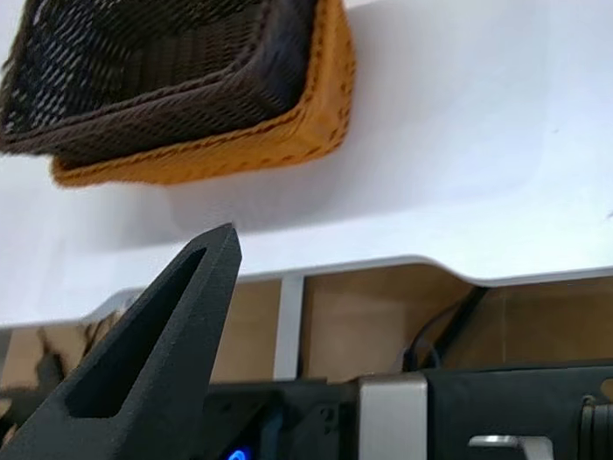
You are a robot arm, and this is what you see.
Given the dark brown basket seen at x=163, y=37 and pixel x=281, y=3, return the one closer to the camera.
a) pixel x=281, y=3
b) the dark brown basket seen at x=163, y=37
a
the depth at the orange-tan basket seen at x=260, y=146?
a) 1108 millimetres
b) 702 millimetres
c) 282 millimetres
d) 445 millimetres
d
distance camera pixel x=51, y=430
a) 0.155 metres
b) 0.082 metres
b
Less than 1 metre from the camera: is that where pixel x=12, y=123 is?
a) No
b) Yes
b
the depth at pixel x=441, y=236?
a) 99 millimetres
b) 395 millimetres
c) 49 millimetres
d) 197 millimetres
b
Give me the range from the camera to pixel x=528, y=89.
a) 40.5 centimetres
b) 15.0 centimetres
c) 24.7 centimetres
a
